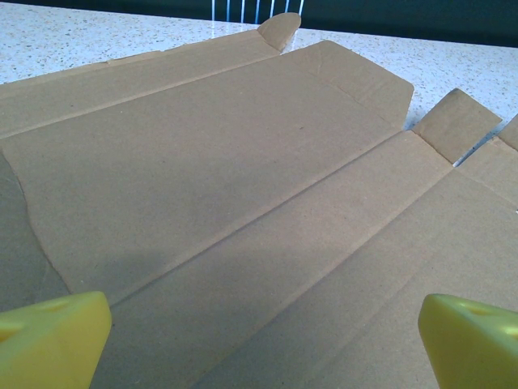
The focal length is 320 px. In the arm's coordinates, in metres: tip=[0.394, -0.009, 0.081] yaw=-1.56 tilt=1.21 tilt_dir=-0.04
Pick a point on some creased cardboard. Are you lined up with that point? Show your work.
Creased cardboard: pixel (243, 186)
Going straight down, the gripper lands at: (243, 368)
Error right in the image: about -0.006 m
Error up in the image: about 0.111 m
Image right, in the arm's axes = (cos(yaw), sin(yaw)) = (cos(-1.56), sin(-1.56)) = (0.011, -1.000)
Image up, in the arm's axes = (-sin(yaw), cos(yaw)) = (1.000, 0.011)
Move = error right * image right + error up * image up = -0.006 * (0.011, -1.000) + 0.111 * (1.000, 0.011) = (0.111, 0.007) m
New position = tip + move = (0.394, -0.009) + (0.111, 0.007) = (0.505, -0.002) m
Distance to move = sqrt(0.111^2 + 0.007^2) = 0.111 m
Lined up (within 0.02 m)? 0.111 >= 0.02, so no
